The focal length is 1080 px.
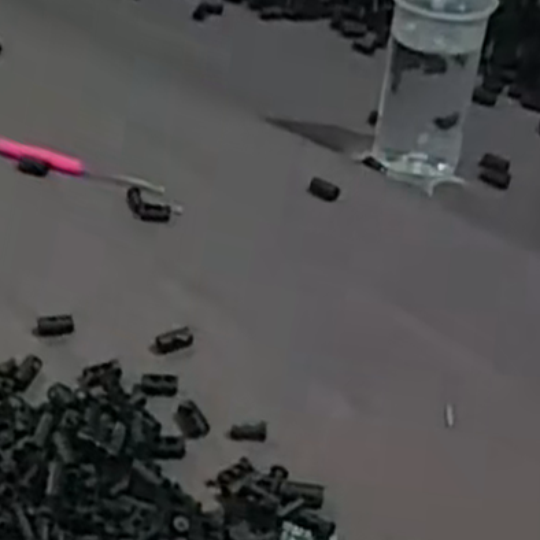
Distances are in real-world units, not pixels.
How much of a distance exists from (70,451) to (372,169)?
0.35 meters

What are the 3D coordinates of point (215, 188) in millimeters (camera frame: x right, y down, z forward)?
(-34, -50, 671)

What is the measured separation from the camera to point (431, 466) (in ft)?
2.02

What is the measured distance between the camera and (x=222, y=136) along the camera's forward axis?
0.71 m

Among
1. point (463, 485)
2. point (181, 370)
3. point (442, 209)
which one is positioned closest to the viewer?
point (181, 370)

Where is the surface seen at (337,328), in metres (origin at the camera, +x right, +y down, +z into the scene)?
(0.037, 0.032, 0.599)

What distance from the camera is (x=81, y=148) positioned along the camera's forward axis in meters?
0.68

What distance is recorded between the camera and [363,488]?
2.038 ft

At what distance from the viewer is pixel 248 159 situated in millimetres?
698

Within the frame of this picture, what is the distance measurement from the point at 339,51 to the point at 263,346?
0.42 m

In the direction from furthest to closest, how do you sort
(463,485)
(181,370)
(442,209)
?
1. (442,209)
2. (463,485)
3. (181,370)

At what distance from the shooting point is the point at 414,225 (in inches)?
26.90

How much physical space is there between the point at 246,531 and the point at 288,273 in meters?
0.20

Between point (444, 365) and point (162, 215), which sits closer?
point (444, 365)

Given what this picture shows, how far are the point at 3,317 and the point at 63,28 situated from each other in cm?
25.0

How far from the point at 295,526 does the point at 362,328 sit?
0.531ft

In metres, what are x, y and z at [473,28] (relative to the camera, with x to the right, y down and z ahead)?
(0.126, -0.151, 0.696)

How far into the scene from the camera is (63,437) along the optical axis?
469 mm

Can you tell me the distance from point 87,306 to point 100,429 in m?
0.09

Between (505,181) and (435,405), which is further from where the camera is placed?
(505,181)

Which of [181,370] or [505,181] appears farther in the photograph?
[505,181]

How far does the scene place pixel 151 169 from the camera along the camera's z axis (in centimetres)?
67.8

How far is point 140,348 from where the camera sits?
1.827 ft
